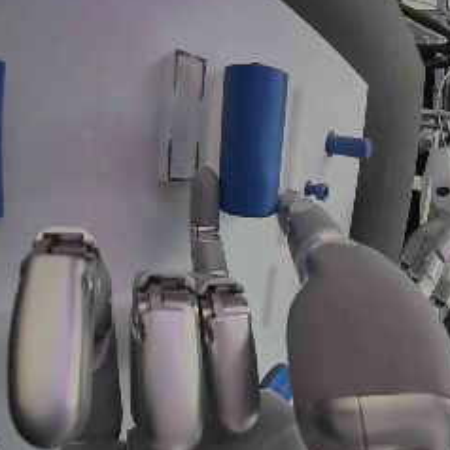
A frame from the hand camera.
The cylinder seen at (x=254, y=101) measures 3.0 cm across.
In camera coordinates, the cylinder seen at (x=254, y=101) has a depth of 11.1 cm.
